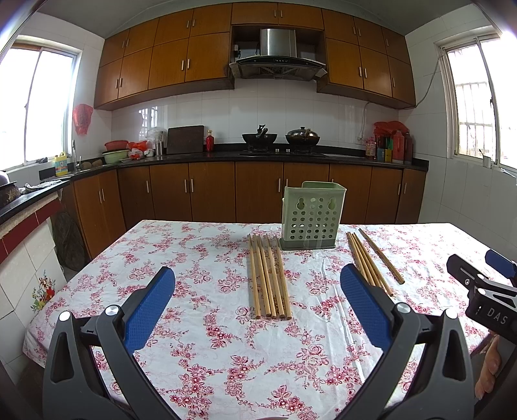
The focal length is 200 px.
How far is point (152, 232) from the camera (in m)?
0.494
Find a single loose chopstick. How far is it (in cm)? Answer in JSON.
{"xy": [381, 256], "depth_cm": 39.1}
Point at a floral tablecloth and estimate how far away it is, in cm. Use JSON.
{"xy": [207, 349], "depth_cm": 19.3}
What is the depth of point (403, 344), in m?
0.042
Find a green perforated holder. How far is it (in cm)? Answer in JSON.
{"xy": [311, 217], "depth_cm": 41.3}
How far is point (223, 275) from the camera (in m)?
0.342
